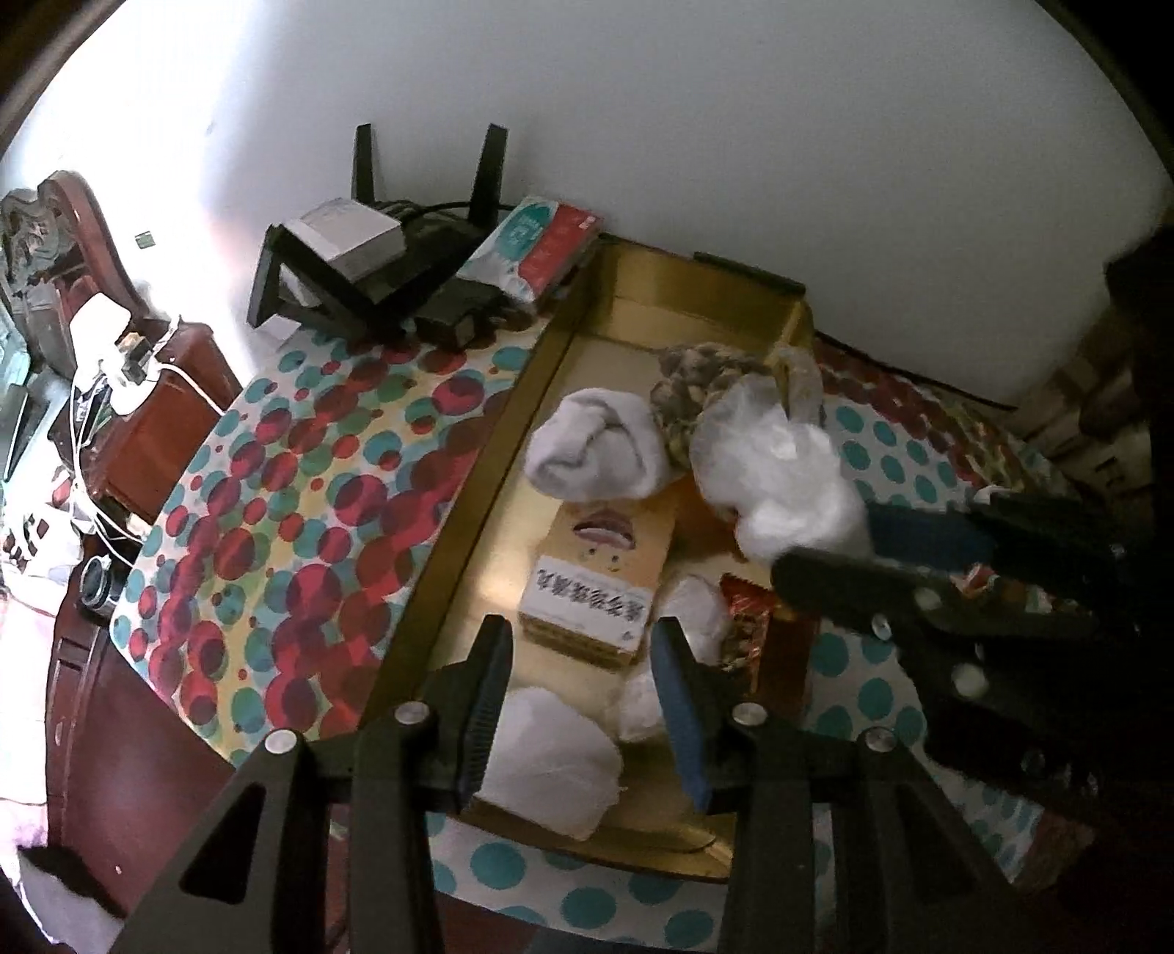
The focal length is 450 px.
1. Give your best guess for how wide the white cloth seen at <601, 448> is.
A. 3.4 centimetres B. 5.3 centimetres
B
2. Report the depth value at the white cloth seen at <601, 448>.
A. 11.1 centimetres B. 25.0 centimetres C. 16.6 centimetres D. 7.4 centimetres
C
